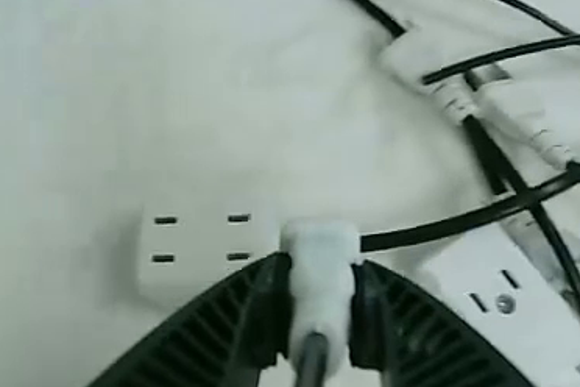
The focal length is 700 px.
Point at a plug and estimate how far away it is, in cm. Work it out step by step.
Location: (482, 275)
Edge pixels: (449, 245), (579, 376)
Size in pixels = sqrt((579 - 449)**2 + (376 - 245)**2) = 185 px
Actual size ~ 5.0 cm
Distance from the camera = focal length * actual size / size in pixels = 700 * 5.0 / 185 = 18.9 cm
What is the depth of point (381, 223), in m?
0.23
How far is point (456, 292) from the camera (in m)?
0.20
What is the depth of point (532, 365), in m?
0.19
